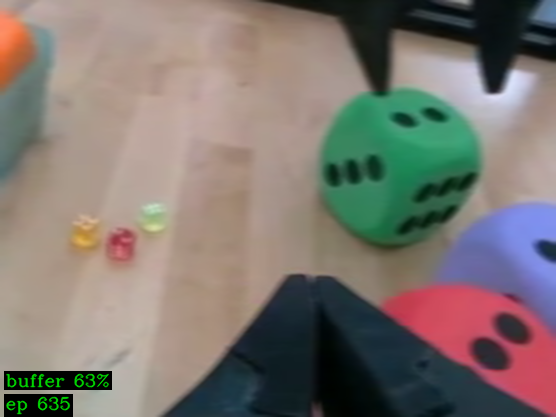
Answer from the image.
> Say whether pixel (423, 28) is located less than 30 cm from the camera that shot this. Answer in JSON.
{"answer": false}
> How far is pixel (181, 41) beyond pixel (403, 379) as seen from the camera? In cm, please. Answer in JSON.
{"answer_cm": 47.9}
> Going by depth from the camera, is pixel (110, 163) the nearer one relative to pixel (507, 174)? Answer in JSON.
{"answer": true}
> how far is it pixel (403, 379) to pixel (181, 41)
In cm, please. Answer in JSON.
{"answer_cm": 52.1}
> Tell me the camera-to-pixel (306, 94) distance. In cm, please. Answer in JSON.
{"answer_cm": 52.6}
